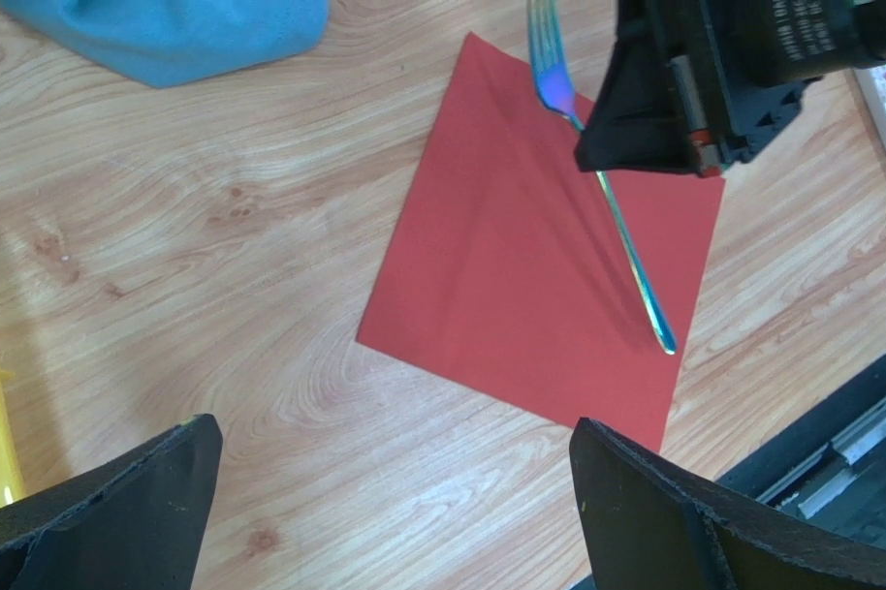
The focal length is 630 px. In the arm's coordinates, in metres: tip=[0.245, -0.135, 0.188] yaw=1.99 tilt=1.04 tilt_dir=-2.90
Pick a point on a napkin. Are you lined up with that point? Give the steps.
Napkin: at (525, 276)
Where the gripper would land, going straight down: (295, 438)
Offset right in the image ≈ 0.132 m
Offset up in the image ≈ 0.095 m
Image right, in the arm's axes = (cos(yaw), sin(yaw)) = (cos(1.99), sin(1.99)) = (-0.407, 0.913)
Image up, in the arm's axes = (-sin(yaw), cos(yaw)) = (-0.913, -0.407)
Move = offset right * image right + offset up * image up = 0.132 * (-0.407, 0.913) + 0.095 * (-0.913, -0.407) = (-0.140, 0.082) m
Target = tip + move = (0.245, -0.135) + (-0.140, 0.082) = (0.105, -0.053) m
Distance to move = sqrt((-0.140)^2 + 0.082^2) = 0.162 m
Lined up (within 0.02 m)? 0.162 >= 0.02, so no
